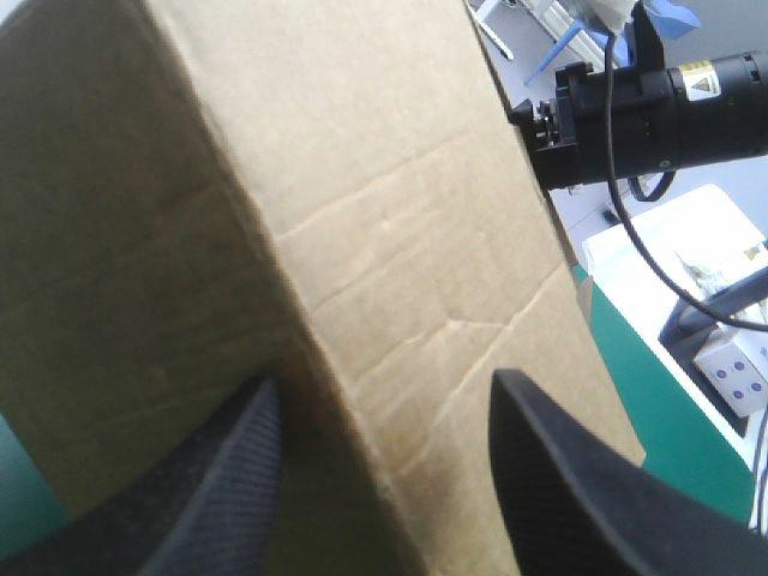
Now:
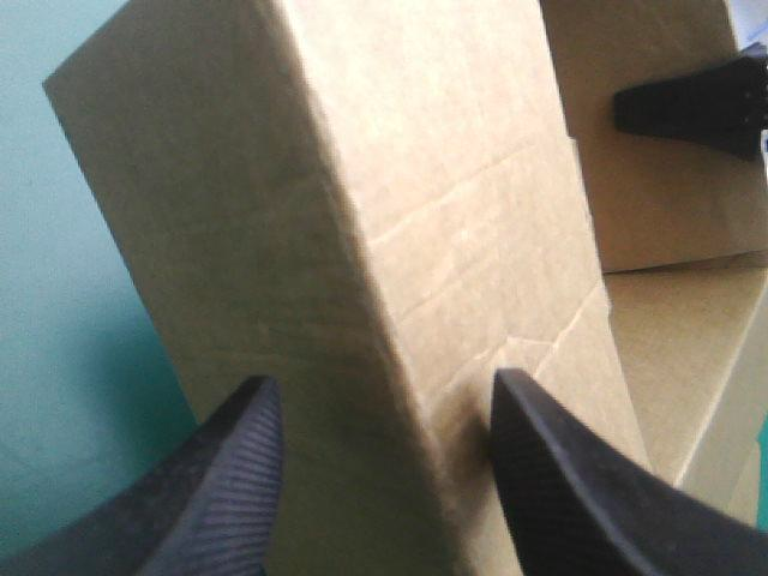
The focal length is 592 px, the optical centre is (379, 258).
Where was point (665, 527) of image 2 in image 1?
on the gripper
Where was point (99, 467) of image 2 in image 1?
out of view
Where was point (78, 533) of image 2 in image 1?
on the gripper
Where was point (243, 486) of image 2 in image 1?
on the gripper
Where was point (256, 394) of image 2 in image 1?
on the gripper
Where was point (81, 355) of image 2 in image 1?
out of view
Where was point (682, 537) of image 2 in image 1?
on the gripper
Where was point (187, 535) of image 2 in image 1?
on the gripper
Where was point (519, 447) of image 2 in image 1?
on the gripper
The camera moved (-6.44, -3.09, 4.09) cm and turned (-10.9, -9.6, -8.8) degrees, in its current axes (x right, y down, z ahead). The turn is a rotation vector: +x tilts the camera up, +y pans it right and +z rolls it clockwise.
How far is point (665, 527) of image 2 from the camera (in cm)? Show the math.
In image 1: it moves with the camera, so can't triangulate
Depth ~ 6.6 cm
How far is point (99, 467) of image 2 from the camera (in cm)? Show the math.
In image 1: out of view, so can't triangulate
Depth ~ 28.0 cm
